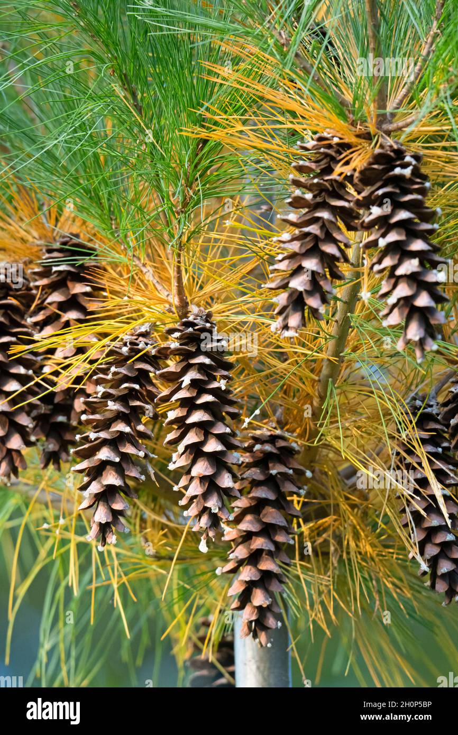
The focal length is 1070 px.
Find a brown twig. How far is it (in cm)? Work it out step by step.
Pixel: (335, 349)
Opposite edges: (305, 466), (361, 232)
Span in pixels = √((361 - 305)² + (466 - 232)²) = 241 px
Actual span ≈ 14.9 cm
Depth = focal length · actual span / span in pixels = 1070 · 14.9 / 241 = 66.2 cm
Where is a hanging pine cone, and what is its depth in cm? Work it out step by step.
Pixel: (201, 419)
Opposite edges: (195, 309), (205, 549)
Span in pixels = √((205 - 195)² + (549 - 309)²) = 240 px
Actual span ≈ 14.0 cm
Depth = focal length · actual span / span in pixels = 1070 · 14.0 / 240 = 62.4 cm
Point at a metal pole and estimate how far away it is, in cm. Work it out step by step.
Pixel: (262, 660)
Opposite edges: (234, 623), (290, 687)
Span in pixels = √((290 - 234)² + (687 - 623)²) = 85 px
Actual span ≈ 6.4 cm
Depth = focal length · actual span / span in pixels = 1070 · 6.4 / 85 = 80.6 cm
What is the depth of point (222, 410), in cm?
62.7
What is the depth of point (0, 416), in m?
0.68
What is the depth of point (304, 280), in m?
0.55
